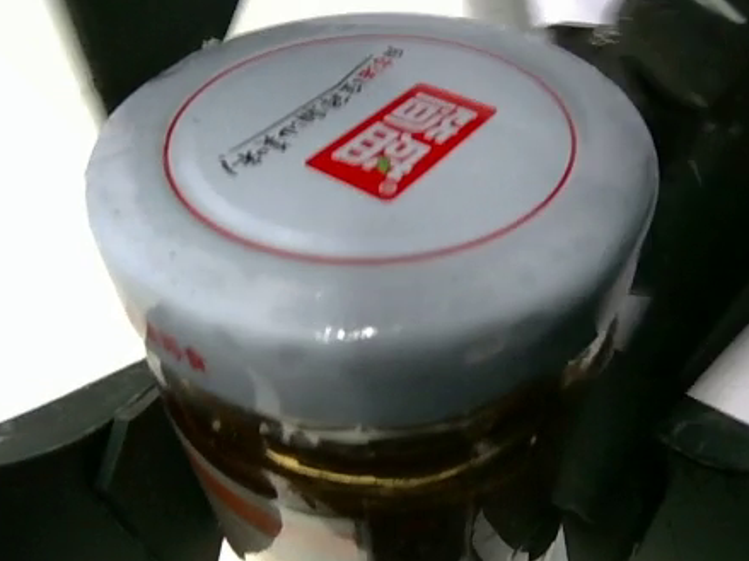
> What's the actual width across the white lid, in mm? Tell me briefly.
Best guess: 59 mm.
